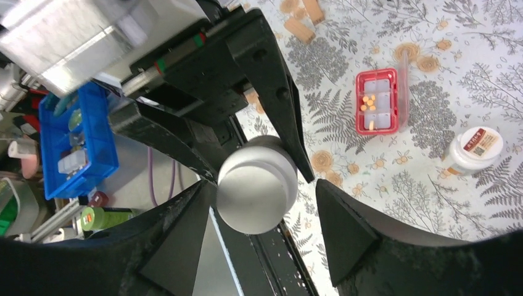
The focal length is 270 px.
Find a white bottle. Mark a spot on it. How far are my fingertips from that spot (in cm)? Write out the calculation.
Where the fingertips would meet: at (262, 183), depth: about 14.9 cm
White bottle: at (474, 148), depth: about 30.0 cm
Forward = object depth - fingertip depth = 30.0 - 14.9 = 15.1 cm
Right of the fingertips: about 24.1 cm
Down from the fingertips: about -2.1 cm
Straight-line distance = sqrt(forward^2 + right^2 + down^2) = sqrt(15.1^2 + 24.1^2 + (-2.1)^2) = 28.5 cm
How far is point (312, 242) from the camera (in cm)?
46.4
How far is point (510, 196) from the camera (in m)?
0.36
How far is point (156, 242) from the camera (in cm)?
7.7
